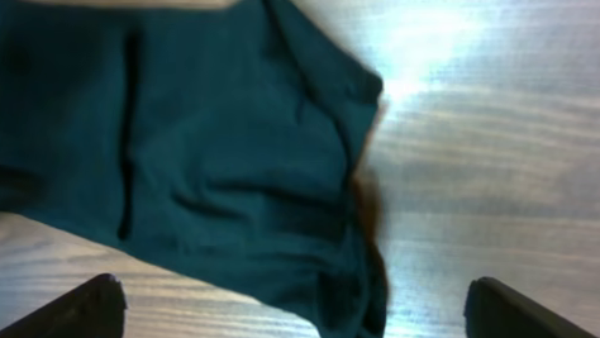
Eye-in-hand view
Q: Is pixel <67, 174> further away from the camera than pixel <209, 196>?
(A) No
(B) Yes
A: B
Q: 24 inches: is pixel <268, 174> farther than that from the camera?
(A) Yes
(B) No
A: B
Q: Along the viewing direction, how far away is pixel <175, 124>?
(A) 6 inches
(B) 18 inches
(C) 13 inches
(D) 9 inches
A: C
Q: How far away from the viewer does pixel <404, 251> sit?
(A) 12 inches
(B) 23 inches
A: A
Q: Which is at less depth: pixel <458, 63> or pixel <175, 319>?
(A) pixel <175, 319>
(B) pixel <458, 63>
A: B
